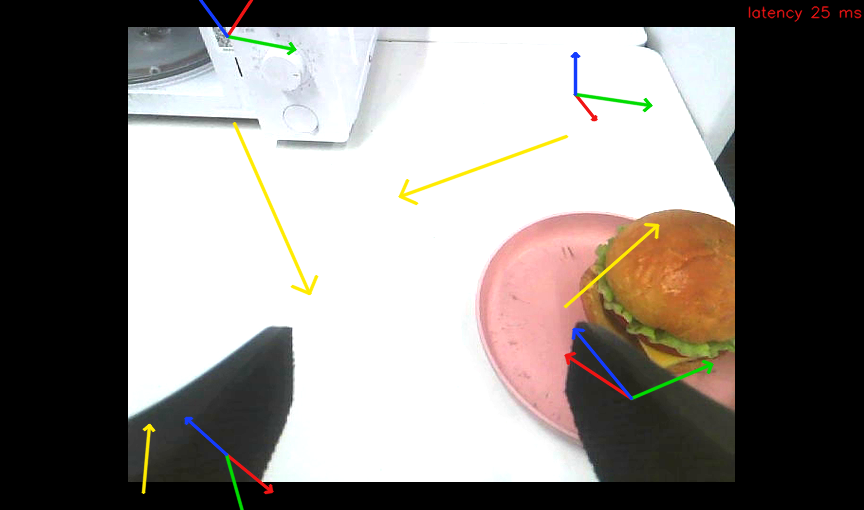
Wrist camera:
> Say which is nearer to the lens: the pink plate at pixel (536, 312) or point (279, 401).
Out of the pink plate at pixel (536, 312) and point (279, 401), closest to the camera is point (279, 401).
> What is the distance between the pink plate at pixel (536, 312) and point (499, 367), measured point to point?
The vector from the pink plate at pixel (536, 312) to point (499, 367) has a length of 69 mm.
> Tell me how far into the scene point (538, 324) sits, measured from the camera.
Point (538, 324) lies at roughly 396 mm from the camera.
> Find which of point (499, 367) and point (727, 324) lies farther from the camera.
Of point (499, 367) and point (727, 324), the more distant from the viewpoint is point (499, 367).
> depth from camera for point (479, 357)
The estimated depth of point (479, 357) from the camera is 382 mm.
